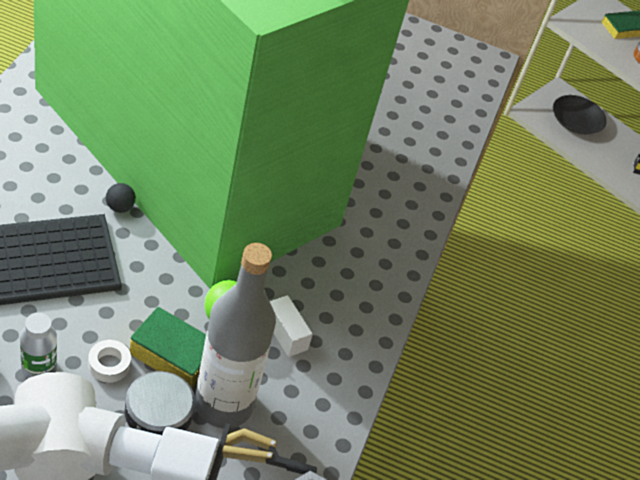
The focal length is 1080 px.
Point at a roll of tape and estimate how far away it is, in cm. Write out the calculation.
Pixel: (106, 371)
Edge pixels: (109, 340), (109, 382)
Apparent size = 382 − 340 = 42 px
Actual size ≈ 5.5 cm
Depth = focal length × actual size / apparent size = 1080 × 5.5 / 42 = 141.4 cm
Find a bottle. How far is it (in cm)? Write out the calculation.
Pixel: (237, 345)
Edge pixels: (208, 329), (270, 341)
Apparent size = √((270 − 208)² + (341 − 329)²) = 63 px
Actual size ≈ 7.2 cm
Depth = focal length × actual size / apparent size = 1080 × 7.2 / 63 = 123.4 cm
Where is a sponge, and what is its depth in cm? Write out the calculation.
Pixel: (169, 345)
Edge pixels: (157, 370), (185, 322)
Apparent size = √((185 − 157)² + (370 − 322)²) = 56 px
Actual size ≈ 7.1 cm
Depth = focal length × actual size / apparent size = 1080 × 7.1 / 56 = 136.9 cm
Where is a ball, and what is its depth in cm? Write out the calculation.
Pixel: (120, 197)
Edge pixels: (110, 208), (131, 187)
Apparent size = √((131 − 110)² + (208 − 187)²) = 30 px
Actual size ≈ 4.2 cm
Depth = focal length × actual size / apparent size = 1080 × 4.2 / 30 = 151.2 cm
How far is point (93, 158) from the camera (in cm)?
161.3
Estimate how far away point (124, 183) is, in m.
1.542
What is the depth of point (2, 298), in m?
1.406
